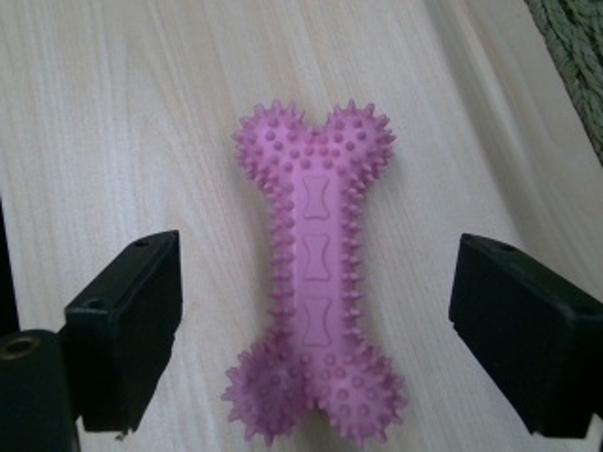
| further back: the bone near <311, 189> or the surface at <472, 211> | The surface at <472, 211>. |
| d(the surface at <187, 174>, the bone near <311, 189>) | 0.060m. |
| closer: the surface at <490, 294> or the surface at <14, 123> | The surface at <490, 294>. |
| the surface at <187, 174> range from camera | 0.171m. |
